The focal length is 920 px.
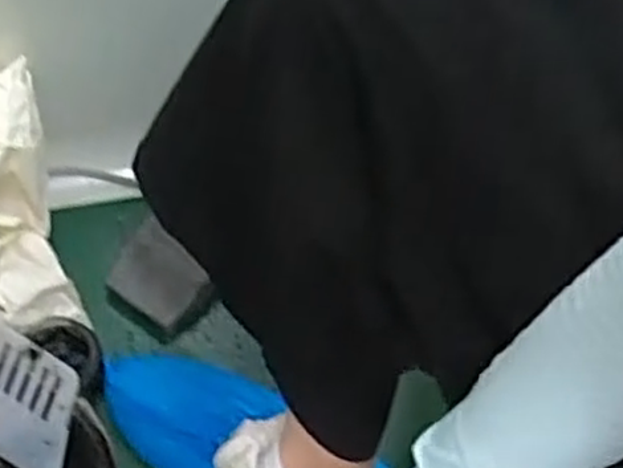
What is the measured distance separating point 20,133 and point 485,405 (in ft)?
1.371

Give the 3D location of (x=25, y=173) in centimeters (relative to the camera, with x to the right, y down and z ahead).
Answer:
(-22.3, -4.8, 70.2)

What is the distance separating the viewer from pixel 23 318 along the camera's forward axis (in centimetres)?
69.4

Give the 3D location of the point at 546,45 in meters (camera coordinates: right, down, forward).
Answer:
(0.101, -0.081, 0.425)

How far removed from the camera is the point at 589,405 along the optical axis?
1.302ft

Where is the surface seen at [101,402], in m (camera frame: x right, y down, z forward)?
(-0.163, 0.130, 0.691)

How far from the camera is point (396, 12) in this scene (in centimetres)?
42.1

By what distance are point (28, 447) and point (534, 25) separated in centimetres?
46.7

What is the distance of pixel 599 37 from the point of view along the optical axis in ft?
1.393

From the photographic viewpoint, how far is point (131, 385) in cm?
69.5

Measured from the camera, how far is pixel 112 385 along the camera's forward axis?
0.694 meters

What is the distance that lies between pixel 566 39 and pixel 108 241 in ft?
1.524

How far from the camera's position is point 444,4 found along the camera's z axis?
16.58 inches

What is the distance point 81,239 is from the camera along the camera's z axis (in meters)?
0.776

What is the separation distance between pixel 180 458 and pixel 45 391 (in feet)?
0.365

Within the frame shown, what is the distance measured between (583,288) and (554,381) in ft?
0.133

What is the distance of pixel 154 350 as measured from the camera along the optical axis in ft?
2.469
